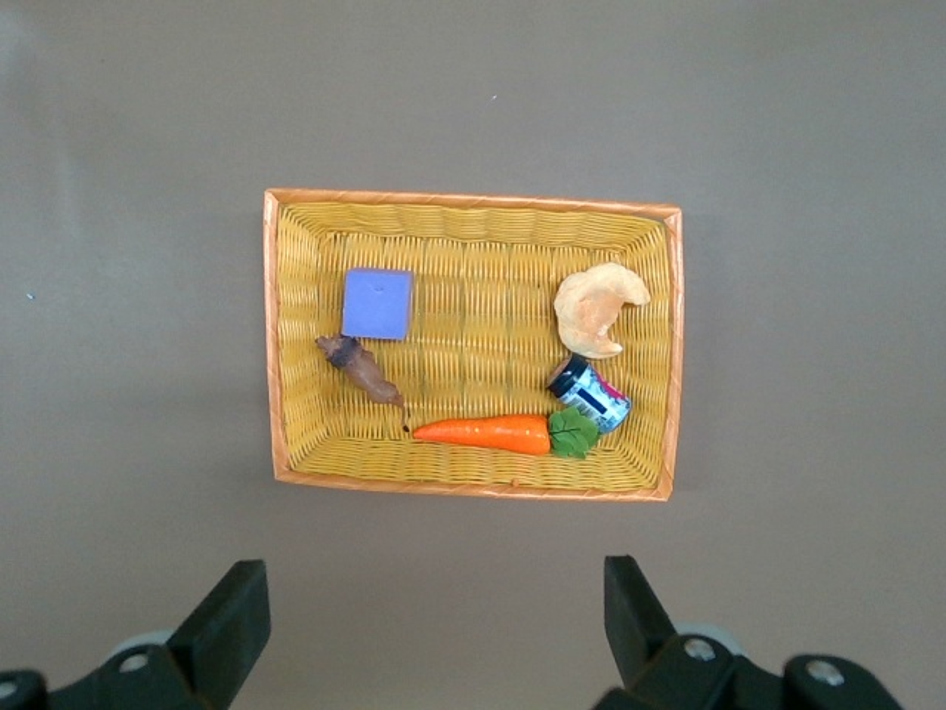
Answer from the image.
Q1. Width of the yellow wicker basket please. Measure in mm. Tell me briefly.
A1. 392 mm or so.

Q2. Depth to the yellow wicker basket, please. Measure in mm. Tell me briefly.
A2. It's 593 mm away.

